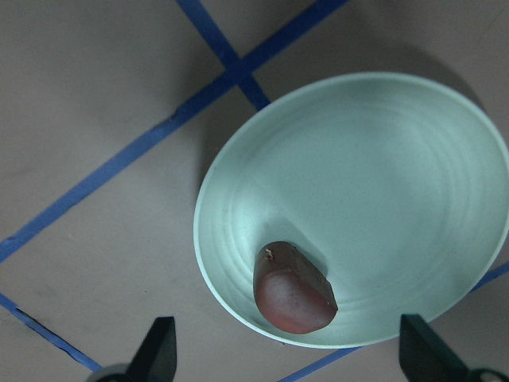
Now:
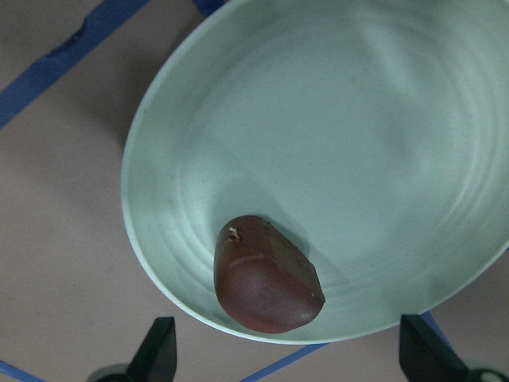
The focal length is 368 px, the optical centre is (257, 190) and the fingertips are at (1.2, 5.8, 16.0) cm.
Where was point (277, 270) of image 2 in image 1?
[300, 281]
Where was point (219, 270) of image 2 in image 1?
[258, 281]
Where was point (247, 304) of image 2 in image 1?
[278, 307]
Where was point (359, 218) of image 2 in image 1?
[365, 246]
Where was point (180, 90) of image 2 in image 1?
[236, 153]
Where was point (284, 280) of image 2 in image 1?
[306, 289]
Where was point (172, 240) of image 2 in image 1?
[223, 259]
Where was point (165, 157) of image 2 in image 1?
[223, 197]
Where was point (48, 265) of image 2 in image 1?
[130, 275]
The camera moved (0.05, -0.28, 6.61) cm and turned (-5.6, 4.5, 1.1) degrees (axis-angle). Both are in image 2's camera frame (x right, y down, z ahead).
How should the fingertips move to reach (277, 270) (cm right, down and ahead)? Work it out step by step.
Same point in image 1: (300, 281)
Lens distortion: small
Corrected for the turn = (300, 281) rotated by (5.6, -4.5, -1.1) degrees = (272, 243)
Shift in y = 243 - 270 = -27 px
Pixels from centre = 243 - 190 = 53 px
Depth = (focal length * move down - pixels from centre * move ahead) / shift = (368 * (-0.28) - 53 * 6.61) / (-27) = (-103.04 - 350.33) / (-27) = -453.37 / (-27) = 16.8 cm
Right of the camera = (x - centre x) * depth / focal length = (277 - 257) * 16.8 / 368 = 0.9 cm
Down from the camera = (y - centre y) * depth / focal length = (270 - 190) * 16.8 / 368 = 3.7 cm
Offset = (right, down, depth) - fingertips = (0.9, 3.7, 16.8) - (1.2, 5.8, 16.0) = (-0.3, -2.1, 0.8) cm
Between the fingers? no
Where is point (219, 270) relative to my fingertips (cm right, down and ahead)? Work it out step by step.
Same point in image 1: (258, 281)
Lens distortion: small
Corrected for the turn = (258, 281) rotated by (5.6, -4.5, -1.1) degrees = (231, 244)
Shift in y = 244 - 270 = -26 px
Pixels from centre = 244 - 190 = 54 px
Depth = (focal length * move down - pixels from centre * move ahead) / shift = (368 * (-0.28) - 54 * 6.61) / (-26) = (-103.04 - 356.94) / (-26) = -459.98 / (-26) = 17.7 cm
Right of the camera = (x - centre x) * depth / focal length = (219 - 257) * 17.7 / 368 = -1.8 cm
Down from the camera = (y - centre y) * depth / focal length = (270 - 190) * 17.7 / 368 = 3.8 cm
Offset = (right, down, depth) - fingertips = (-1.8, 3.8, 17.7) - (1.2, 5.8, 16.0) = (-3.0, -2.0, 1.7) cm
Between the fingers? no
